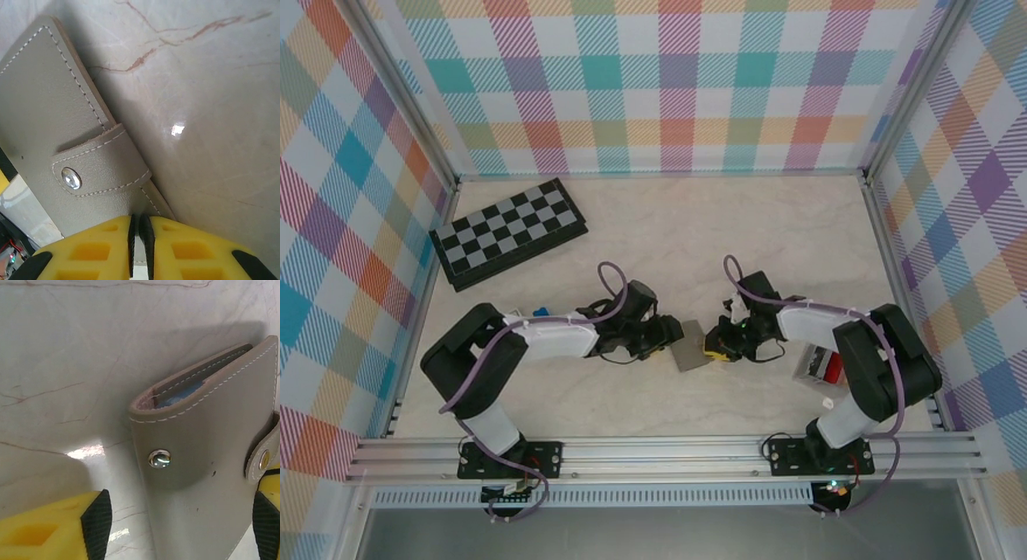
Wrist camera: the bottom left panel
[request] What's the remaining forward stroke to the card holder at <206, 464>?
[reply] 1.2 centimeters.
